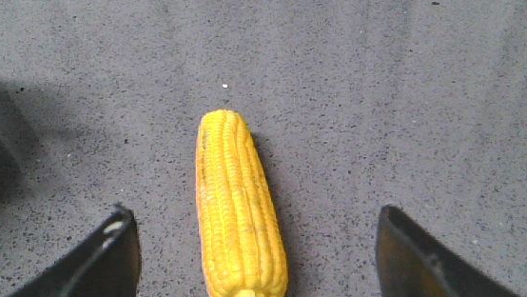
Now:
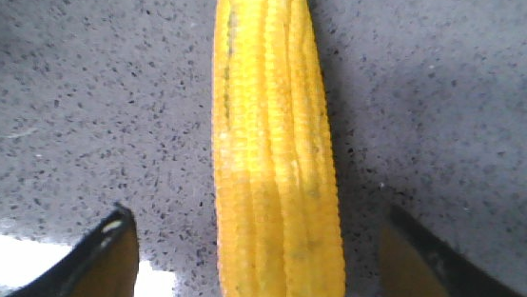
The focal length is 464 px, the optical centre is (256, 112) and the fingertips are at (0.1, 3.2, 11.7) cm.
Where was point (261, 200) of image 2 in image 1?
[224, 207]
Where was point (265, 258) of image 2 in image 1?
[228, 234]
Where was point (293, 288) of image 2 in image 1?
[247, 248]
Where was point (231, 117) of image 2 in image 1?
[205, 176]
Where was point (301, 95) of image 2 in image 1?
[245, 161]
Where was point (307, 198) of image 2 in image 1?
[253, 206]
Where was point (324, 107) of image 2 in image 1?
[263, 175]
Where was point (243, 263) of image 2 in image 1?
[216, 243]
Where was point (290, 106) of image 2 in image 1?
[239, 165]
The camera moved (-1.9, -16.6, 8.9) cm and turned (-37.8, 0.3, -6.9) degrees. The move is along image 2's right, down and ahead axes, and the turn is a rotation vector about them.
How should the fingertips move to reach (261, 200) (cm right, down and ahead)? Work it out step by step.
Match in image 1: (224, 207)
Lens distortion: small
With the camera's turn undone = (224, 207) rotated by (37.8, -0.3, 6.9) degrees = (226, -121)
Disparity in y = -121 − 200 = -321 px
Pixels from centre = -121 − 112 = -233 px
Depth = (focal length × move down − pixels from centre × move ahead) / disparity = (464 × (-16.6) − (-233) × 8.9) / (-321) = (-7702.4 − (-2073.7)) / (-321) = -5628.7 / (-321) = 17.5 cm
Right of the camera = (x − centre x) × depth / focal length = (261 − 256) × 17.5 / 464 = 0.2 cm
Down from the camera = (y − centre y) × depth / focal length = (200 − 112) × 17.5 / 464 = 3.3 cm
From the fingertips = (right, down, depth) − fingertips = (0.2, 3.3, 17.5) − (0.1, 3.2, 11.7) = (0.1, 0.1, 5.8) cm
If I closed now, would that point be between the fingertips? no
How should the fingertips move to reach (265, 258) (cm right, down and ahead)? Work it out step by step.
Match in image 1: (228, 234)
Lens distortion: small
With the camera's turn undone = (228, 234) rotated by (37.8, -0.3, 6.9) degrees = (228, -90)
Disparity in y = -90 − 258 = -348 px
Pixels from centre = -90 − 112 = -202 px
Depth = (focal length × move down − pixels from centre × move ahead) / disparity = (464 × (-16.6) − (-202) × 8.9) / (-348) = (-7702.4 − (-1797.8)) / (-348) = -5904.6 / (-348) = 17.0 cm
Right of the camera = (x − centre x) × depth / focal length = (265 − 256) × 17.0 / 464 = 0.3 cm
Down from the camera = (y − centre y) × depth / focal length = (258 − 112) × 17.0 / 464 = 5.3 cm
From the fingertips = (right, down, depth) − fingertips = (0.3, 5.3, 17.0) − (0.1, 3.2, 11.7) = (0.2, 2.1, 5.3) cm
If I closed now, would that point be between the fingertips? no
